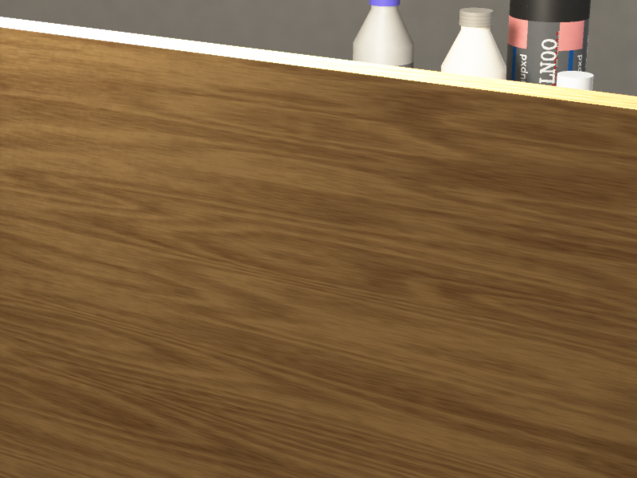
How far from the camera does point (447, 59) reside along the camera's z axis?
3.959 feet

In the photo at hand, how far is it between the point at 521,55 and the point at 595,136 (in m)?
0.812

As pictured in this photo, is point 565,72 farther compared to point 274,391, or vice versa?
point 565,72

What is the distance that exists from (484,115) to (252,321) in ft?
0.482

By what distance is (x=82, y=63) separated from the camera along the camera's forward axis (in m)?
0.587

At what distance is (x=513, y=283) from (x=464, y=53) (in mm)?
712

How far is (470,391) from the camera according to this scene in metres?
0.530

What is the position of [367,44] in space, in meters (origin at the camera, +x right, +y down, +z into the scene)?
(0.047, -0.188, 1.294)

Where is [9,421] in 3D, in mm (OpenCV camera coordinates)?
(-156, 92, 677)

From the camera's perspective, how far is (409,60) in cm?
130.6

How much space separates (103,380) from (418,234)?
192mm

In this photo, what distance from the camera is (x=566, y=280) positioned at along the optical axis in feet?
1.624

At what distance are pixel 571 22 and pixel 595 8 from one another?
10.439ft

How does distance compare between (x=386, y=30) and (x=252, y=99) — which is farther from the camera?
(x=386, y=30)

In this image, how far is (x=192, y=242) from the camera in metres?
0.583

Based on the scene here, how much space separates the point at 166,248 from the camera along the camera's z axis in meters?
0.591

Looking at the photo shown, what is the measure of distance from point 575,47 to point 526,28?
0.049 metres

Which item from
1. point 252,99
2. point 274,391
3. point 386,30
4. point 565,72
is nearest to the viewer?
point 252,99

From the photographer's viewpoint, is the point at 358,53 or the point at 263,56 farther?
the point at 358,53

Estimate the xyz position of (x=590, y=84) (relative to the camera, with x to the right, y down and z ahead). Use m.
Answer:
(0.226, -0.129, 1.114)

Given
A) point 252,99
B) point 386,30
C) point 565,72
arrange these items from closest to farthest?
point 252,99, point 565,72, point 386,30

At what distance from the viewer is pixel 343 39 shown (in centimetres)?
442.7

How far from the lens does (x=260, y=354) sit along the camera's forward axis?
580mm
